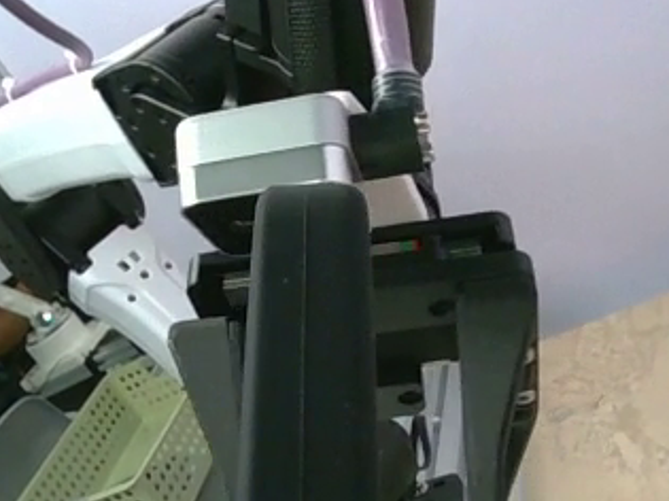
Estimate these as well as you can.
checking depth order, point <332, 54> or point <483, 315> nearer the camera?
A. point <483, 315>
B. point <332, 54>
A

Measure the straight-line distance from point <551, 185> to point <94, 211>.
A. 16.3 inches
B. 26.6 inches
A

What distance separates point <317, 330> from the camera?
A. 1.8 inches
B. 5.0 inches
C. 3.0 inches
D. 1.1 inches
C

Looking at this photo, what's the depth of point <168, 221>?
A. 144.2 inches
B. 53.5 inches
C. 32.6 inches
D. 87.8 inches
C

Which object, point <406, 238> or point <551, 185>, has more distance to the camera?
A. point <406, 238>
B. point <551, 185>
B

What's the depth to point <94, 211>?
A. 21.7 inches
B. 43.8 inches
A

